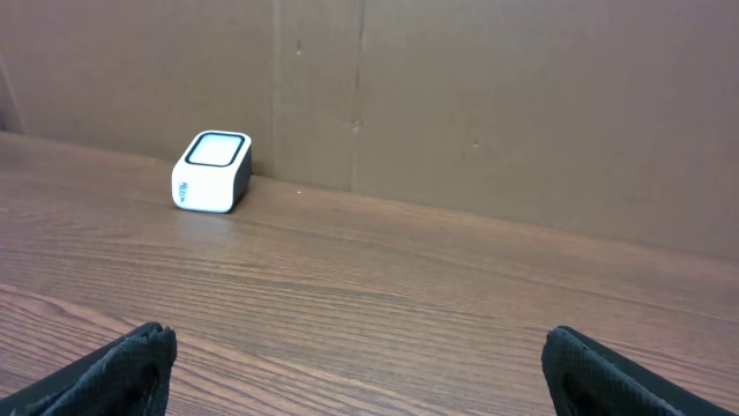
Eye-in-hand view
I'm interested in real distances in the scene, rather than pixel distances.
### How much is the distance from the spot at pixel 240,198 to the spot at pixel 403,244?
27.8 cm

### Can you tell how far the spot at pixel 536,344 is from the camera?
36.6 cm

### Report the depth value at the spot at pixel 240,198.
60.7 cm

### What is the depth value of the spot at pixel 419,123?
59.4 cm

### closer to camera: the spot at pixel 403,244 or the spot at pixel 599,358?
The spot at pixel 599,358

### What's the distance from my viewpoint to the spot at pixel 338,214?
58.7 cm

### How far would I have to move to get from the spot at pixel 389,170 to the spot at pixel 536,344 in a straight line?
35.9 cm

